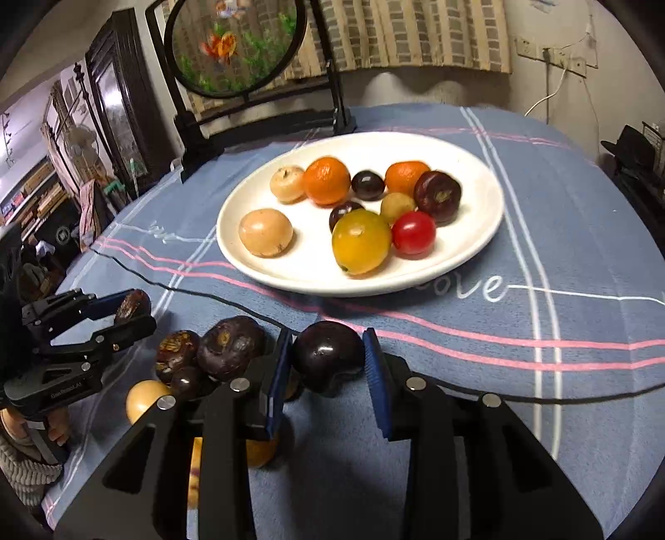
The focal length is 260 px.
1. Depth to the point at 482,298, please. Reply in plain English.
The point at 482,298 has a depth from the camera of 0.140 meters.
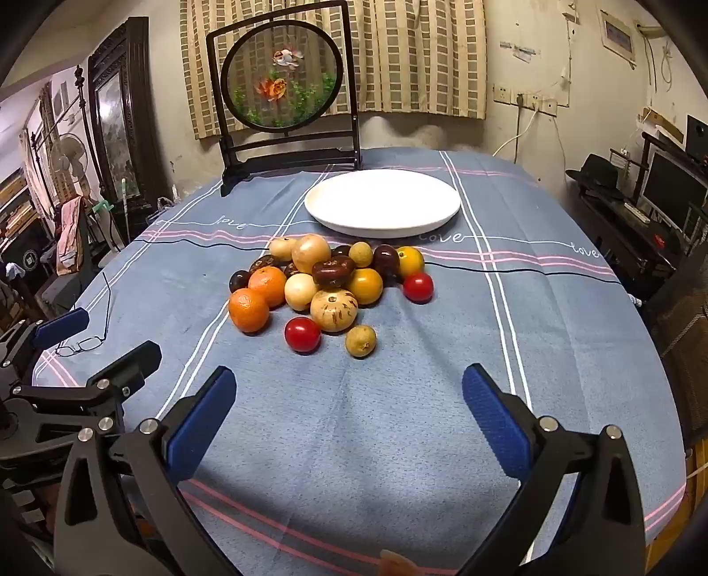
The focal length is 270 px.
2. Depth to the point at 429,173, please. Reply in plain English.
The point at 429,173 has a depth from the camera of 0.550 meters.
